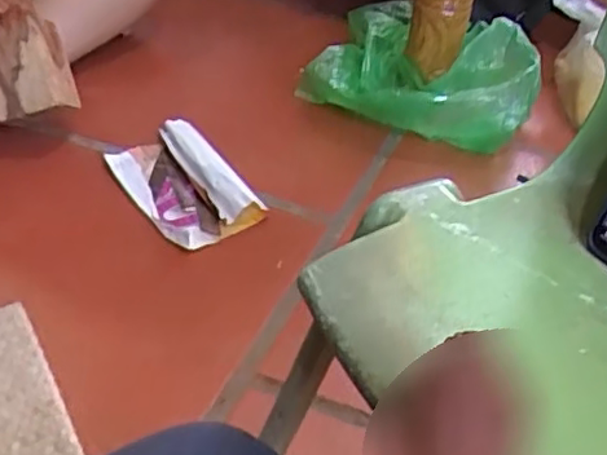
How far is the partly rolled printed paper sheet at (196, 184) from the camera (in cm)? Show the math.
Opposite edges: (158, 128), (249, 228)
Physical size ≈ 15.6 cm
Apparent size = √((249 - 158)² + (228 - 128)²) = 135 px
Focal length ≈ 780 px
Depth = focal length · physical size / apparent size = 780 · 15.6 / 135 = 90.1 cm
